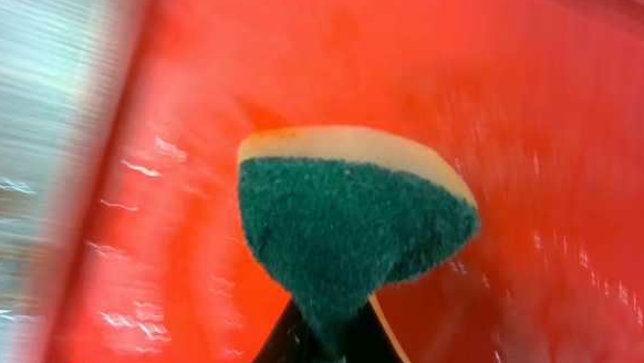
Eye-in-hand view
0.4 metres — is the point at <170, 266> closer than that to the camera? Yes or no?
=> Yes
Guess how far the point at <340, 336> is from the lens. (in m) A rough figure will do. Leave out the unit.
=> 0.08
please estimate depth for the point at <287, 245>
(in m) A rough figure will do. Leave out the unit.
=> 0.08
